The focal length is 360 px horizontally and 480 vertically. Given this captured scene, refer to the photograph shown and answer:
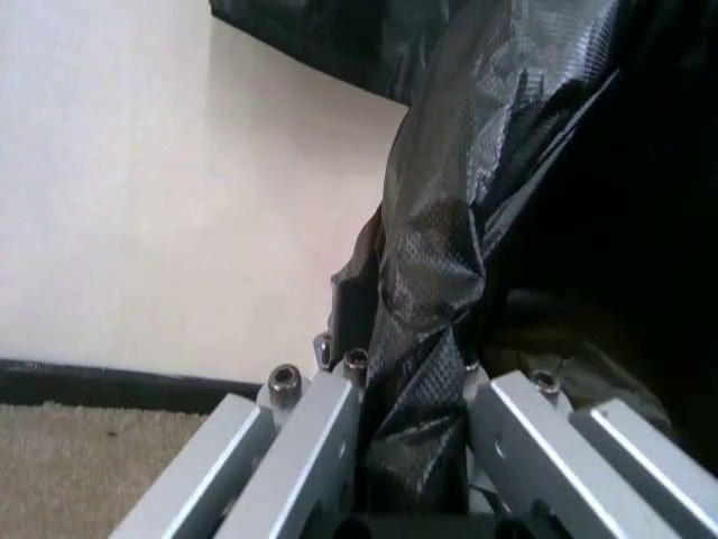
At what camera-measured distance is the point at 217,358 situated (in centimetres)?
49.9

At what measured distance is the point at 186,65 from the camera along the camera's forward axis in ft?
1.079

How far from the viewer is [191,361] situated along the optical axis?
0.489 m

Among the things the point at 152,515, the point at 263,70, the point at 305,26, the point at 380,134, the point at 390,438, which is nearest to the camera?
the point at 152,515

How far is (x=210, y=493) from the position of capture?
6.6cm

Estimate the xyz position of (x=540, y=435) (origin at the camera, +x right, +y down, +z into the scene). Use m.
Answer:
(0.036, 0.024, 0.071)

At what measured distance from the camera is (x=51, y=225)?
36.4 centimetres

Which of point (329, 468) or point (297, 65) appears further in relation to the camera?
point (297, 65)

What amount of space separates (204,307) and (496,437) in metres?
0.433

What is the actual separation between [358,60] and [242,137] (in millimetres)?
146

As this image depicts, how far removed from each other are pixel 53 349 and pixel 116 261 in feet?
0.426

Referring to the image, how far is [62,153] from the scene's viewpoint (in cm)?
33.6

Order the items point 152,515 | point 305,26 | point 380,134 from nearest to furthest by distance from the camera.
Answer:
point 152,515, point 305,26, point 380,134

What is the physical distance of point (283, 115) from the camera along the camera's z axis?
1.216ft

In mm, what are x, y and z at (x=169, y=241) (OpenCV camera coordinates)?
(-208, -25, 403)

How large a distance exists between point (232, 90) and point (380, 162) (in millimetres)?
167

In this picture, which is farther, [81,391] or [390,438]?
[81,391]

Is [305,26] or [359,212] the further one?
[359,212]

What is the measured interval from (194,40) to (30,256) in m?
0.247

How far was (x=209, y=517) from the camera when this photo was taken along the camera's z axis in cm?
6.6

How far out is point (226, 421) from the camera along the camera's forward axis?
7.8 centimetres

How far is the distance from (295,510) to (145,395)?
0.519 m

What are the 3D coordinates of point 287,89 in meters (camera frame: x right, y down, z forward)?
(-0.069, -0.136, 0.361)
